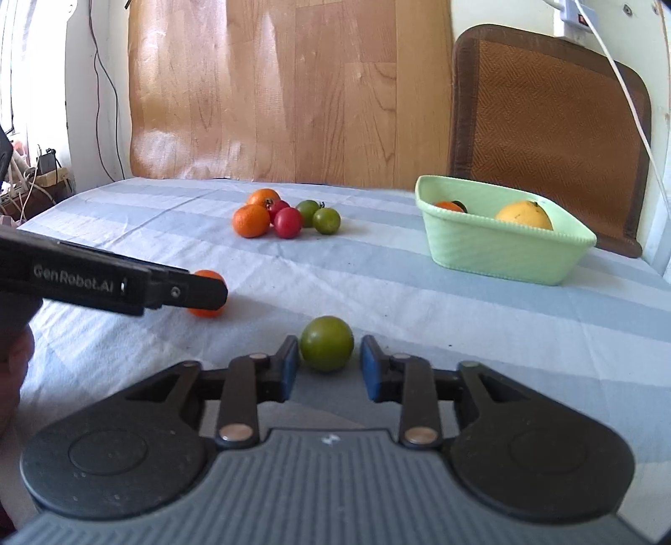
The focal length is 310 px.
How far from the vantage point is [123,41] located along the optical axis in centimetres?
53.4

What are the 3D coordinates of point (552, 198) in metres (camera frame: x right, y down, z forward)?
(0.370, -0.117, 0.408)

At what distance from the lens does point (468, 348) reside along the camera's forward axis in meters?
0.17

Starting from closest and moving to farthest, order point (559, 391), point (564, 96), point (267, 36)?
point (559, 391)
point (564, 96)
point (267, 36)

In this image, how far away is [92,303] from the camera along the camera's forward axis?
93 mm

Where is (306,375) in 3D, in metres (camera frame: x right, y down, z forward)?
(-0.011, 0.053, 0.151)

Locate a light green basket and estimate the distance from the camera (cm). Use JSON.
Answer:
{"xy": [498, 251], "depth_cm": 22.3}

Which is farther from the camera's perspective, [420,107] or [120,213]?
[420,107]

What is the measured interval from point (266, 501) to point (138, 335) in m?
0.18

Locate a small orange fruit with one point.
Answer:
(448, 206)

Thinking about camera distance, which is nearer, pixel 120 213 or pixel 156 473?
pixel 156 473

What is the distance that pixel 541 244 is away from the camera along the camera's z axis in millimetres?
204

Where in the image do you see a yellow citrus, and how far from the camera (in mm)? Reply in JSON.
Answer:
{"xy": [524, 215], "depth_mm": 231}

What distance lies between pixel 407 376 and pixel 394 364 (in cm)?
1.5

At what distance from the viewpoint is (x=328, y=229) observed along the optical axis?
30.9 centimetres

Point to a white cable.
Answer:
(630, 101)

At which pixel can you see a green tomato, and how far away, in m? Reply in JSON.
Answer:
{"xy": [326, 343], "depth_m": 0.132}

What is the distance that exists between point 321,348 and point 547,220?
234 mm

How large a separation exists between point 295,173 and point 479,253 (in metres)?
0.41

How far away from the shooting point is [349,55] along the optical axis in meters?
0.43

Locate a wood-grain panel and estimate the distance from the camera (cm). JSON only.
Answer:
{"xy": [293, 84], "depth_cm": 48.8}

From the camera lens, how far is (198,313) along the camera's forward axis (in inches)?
7.71

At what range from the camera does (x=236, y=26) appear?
1.498 feet
